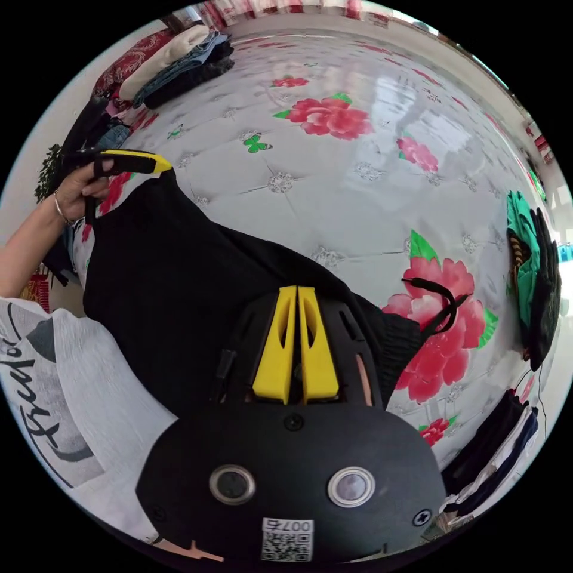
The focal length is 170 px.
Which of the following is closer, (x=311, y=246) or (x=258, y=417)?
(x=258, y=417)

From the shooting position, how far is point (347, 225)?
0.165 metres

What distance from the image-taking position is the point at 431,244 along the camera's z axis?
15.2 cm

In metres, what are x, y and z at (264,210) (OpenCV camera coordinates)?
(-0.025, -0.093, 0.176)

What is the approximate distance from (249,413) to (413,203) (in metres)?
0.252

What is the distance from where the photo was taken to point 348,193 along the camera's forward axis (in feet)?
0.539

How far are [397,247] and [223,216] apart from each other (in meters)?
0.205

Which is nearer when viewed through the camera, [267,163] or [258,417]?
[258,417]

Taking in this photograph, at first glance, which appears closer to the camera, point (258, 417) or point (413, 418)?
point (258, 417)

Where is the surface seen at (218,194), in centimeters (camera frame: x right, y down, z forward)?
(-8.6, -12.6, 18.3)

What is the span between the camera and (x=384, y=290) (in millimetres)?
160

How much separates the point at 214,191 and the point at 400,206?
0.768 feet

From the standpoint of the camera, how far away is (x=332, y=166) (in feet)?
0.545

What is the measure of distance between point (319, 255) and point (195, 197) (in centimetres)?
18.3

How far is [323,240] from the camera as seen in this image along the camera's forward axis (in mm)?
168

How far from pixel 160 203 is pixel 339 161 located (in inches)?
9.36

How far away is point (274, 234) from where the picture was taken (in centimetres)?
17.4

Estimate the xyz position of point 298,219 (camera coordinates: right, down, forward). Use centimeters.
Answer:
(1.3, -7.9, 17.1)

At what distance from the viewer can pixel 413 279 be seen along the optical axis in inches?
6.12

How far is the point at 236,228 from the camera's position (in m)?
0.179

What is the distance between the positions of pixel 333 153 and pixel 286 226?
12.4 cm
